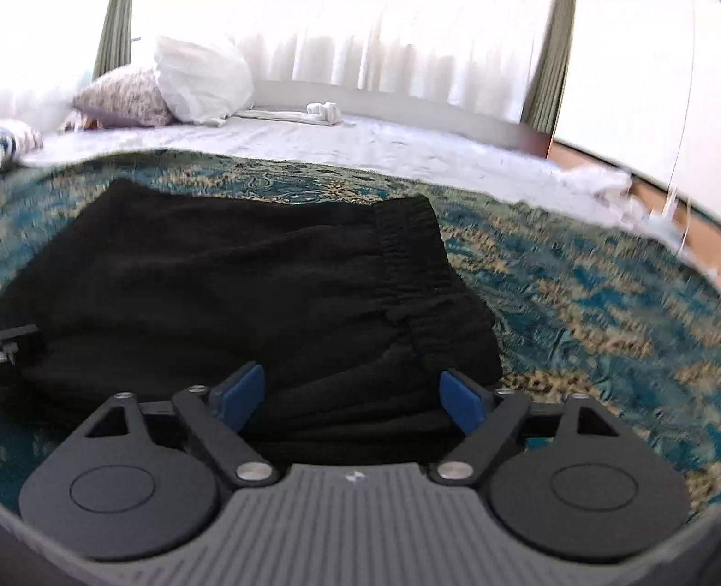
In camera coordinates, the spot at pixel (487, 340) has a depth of 172 mm.
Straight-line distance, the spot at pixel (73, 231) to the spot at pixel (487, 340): 295 mm.
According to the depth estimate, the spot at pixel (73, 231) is 194 mm from the camera.
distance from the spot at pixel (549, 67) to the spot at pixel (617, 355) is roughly 1726 mm
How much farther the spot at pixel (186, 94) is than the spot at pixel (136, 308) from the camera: 642 mm.
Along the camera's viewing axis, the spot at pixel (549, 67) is 1255 mm out.
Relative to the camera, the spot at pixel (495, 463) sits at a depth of 61 mm.
